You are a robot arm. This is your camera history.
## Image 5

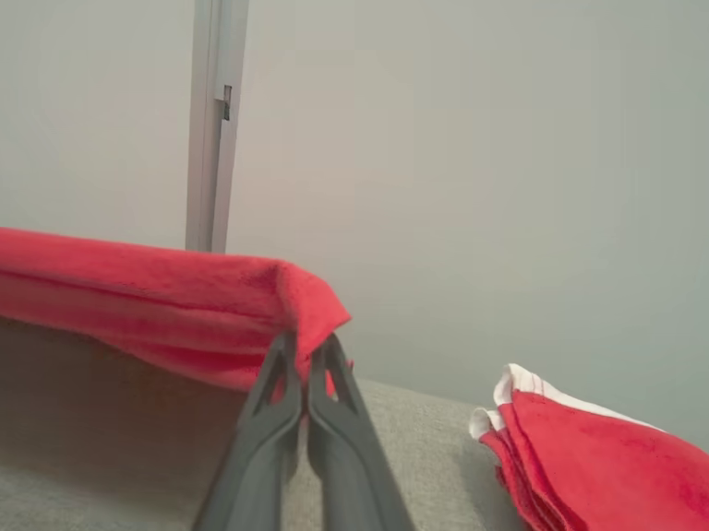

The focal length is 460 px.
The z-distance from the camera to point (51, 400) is 20 centimetres.
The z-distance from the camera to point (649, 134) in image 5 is 47 centimetres.
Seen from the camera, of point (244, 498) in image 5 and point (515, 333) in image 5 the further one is point (515, 333) in image 5.
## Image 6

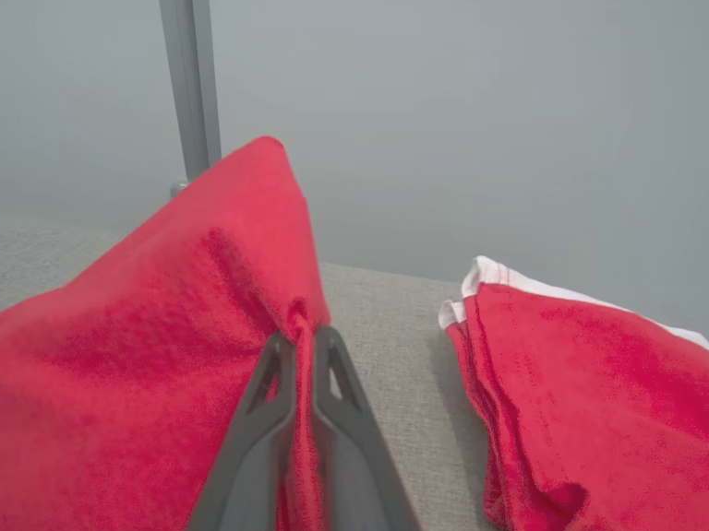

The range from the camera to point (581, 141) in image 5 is 48 centimetres.
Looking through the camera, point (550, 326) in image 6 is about 23 centimetres away.
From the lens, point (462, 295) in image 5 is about 55 centimetres away.
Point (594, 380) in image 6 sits 21 centimetres from the camera.
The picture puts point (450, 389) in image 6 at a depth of 24 centimetres.
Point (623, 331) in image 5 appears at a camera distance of 54 centimetres.
